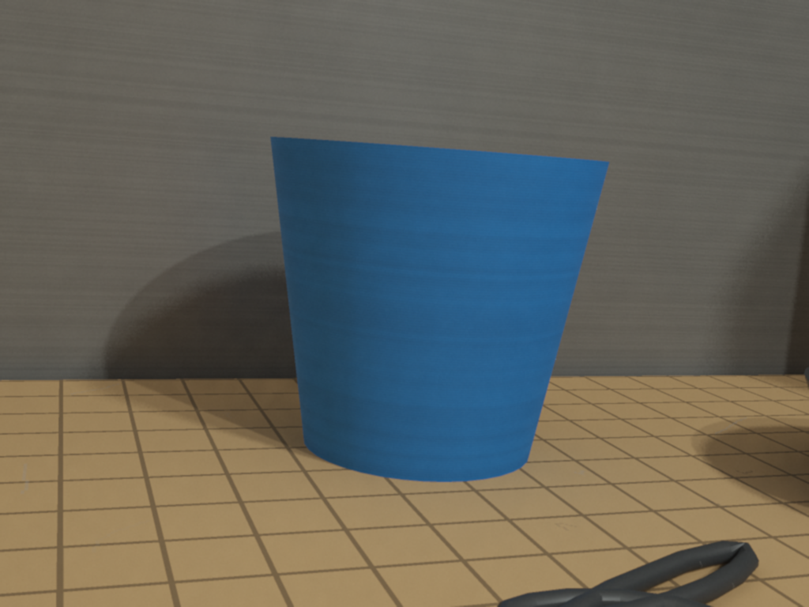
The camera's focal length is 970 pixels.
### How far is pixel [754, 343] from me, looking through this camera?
Approximately 40.0 centimeters.

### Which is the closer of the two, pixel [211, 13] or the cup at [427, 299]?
The cup at [427, 299].

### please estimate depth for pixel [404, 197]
Approximately 21.1 centimeters.

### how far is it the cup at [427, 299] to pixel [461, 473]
Approximately 4.5 centimeters.

